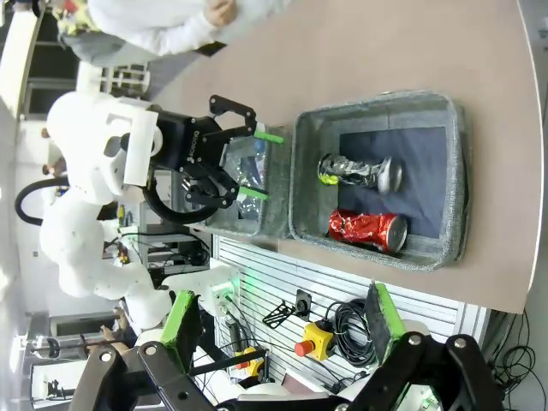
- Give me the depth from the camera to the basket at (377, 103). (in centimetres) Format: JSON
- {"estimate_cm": 40.3}
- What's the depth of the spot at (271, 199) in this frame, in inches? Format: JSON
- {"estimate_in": 22.5}
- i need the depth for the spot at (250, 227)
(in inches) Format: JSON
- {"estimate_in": 29.0}
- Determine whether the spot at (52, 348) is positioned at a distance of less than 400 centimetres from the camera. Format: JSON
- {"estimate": true}
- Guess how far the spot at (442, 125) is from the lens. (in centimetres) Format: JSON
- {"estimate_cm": 38.6}
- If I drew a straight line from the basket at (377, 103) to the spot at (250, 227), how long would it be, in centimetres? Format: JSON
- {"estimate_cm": 43.4}
